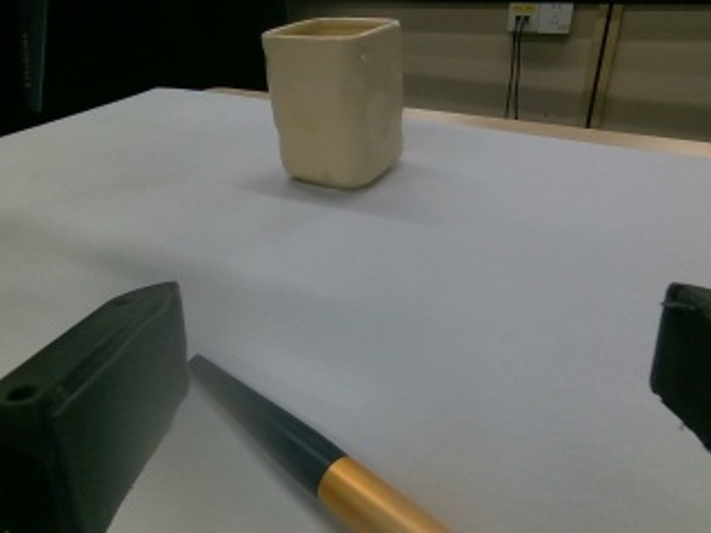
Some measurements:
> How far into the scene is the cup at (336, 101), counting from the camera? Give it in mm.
approximately 323 millimeters
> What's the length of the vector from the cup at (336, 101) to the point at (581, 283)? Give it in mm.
approximately 192 millimeters
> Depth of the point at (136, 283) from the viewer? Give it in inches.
approximately 11.2 inches
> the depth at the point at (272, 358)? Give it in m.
approximately 0.224 meters
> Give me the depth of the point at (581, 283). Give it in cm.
approximately 25.1 centimeters
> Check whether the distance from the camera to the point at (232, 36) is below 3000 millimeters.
yes
